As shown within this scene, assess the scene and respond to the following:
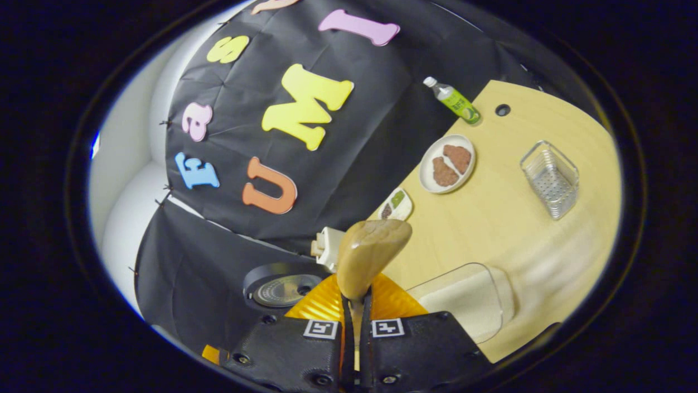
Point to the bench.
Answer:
(509,219)

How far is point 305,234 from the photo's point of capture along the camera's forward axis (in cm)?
101.9

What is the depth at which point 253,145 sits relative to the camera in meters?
0.748

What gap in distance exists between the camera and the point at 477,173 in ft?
1.232

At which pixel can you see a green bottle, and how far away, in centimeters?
(454,100), 35.6 centimeters

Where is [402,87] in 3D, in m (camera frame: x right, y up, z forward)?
(0.201, 0.469, 0.545)

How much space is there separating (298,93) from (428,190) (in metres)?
0.651

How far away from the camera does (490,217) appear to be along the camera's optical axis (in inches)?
11.85

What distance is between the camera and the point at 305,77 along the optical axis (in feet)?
1.848

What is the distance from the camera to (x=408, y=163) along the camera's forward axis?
0.748m

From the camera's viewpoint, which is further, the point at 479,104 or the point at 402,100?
the point at 402,100

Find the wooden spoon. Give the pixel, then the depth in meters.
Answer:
(370,258), 0.083 meters

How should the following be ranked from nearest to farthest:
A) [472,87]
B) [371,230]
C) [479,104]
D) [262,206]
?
[371,230] → [479,104] → [472,87] → [262,206]

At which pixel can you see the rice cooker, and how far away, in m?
(281, 288), 0.395 m

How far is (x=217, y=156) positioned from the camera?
0.764 metres

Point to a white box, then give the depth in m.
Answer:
[327, 247], 0.666 m

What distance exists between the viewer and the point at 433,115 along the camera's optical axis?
0.600 meters

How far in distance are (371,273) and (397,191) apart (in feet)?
2.030

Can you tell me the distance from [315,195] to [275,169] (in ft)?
0.816

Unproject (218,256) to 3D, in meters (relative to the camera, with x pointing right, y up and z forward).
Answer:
(-0.894, -0.460, 0.926)

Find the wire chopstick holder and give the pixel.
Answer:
(550, 177)

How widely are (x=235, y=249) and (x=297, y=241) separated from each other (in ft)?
1.416

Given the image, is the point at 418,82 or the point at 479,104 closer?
the point at 479,104
